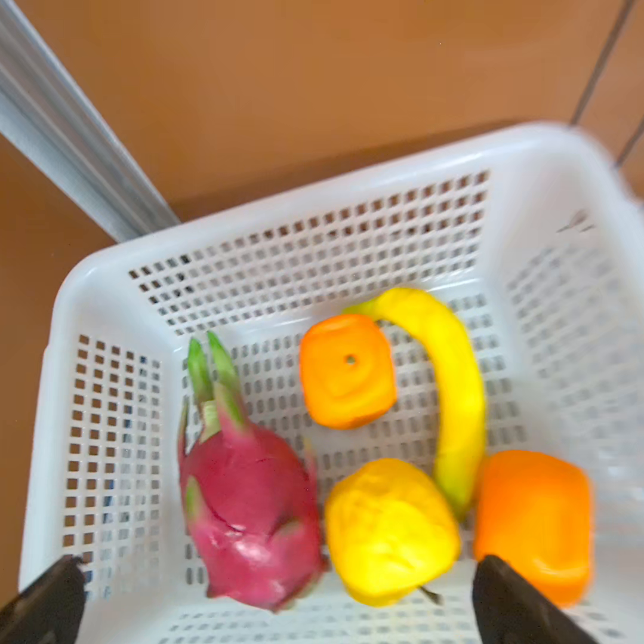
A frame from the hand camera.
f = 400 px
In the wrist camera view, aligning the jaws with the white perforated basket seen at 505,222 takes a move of 152mm to the right and 41mm up.
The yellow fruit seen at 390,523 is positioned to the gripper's right.
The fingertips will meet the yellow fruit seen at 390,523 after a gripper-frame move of 60mm to the right, 81mm down and 87mm forward.
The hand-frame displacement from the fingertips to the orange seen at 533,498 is 128mm to the right, 62mm down and 83mm forward.
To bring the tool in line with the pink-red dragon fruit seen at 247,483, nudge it left.
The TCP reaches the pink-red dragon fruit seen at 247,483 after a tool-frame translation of 16mm to the left, 76mm down and 110mm forward.
